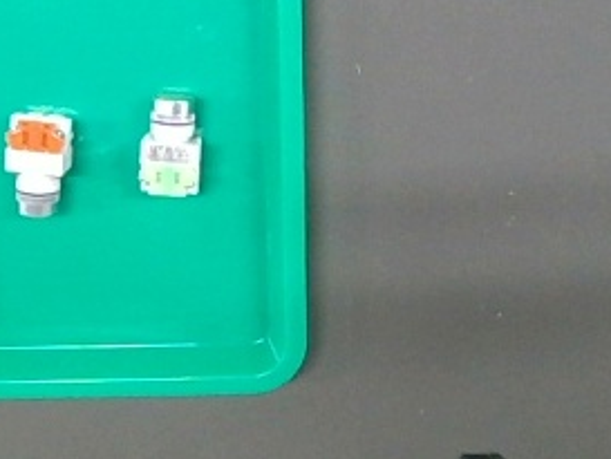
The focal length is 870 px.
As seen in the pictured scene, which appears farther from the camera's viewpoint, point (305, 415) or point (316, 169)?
point (305, 415)

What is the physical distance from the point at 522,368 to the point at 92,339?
302 millimetres

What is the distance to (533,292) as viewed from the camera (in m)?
0.61

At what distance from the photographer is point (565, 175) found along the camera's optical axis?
58.5 centimetres

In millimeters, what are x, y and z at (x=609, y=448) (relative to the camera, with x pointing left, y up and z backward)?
(-220, -158, -645)

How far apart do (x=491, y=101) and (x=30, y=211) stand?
1.009ft

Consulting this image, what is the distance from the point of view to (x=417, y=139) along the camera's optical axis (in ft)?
1.88

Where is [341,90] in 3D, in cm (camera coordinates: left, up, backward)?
(-2.3, 9.0, -56.2)

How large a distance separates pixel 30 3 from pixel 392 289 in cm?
30.5

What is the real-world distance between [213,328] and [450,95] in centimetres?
22.5

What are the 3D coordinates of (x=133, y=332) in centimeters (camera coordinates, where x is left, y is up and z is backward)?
(12.0, -7.1, -60.2)

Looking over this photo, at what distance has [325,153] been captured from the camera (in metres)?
0.57

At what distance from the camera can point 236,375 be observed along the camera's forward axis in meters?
0.59

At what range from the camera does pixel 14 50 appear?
1.783 feet

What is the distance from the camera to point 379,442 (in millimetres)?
636

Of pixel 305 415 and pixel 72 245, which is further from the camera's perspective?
pixel 305 415

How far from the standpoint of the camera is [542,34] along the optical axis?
557 mm

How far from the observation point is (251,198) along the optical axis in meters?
0.58

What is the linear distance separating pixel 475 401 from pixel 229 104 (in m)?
0.27

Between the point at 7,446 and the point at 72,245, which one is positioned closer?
the point at 72,245

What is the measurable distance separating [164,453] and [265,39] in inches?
12.03
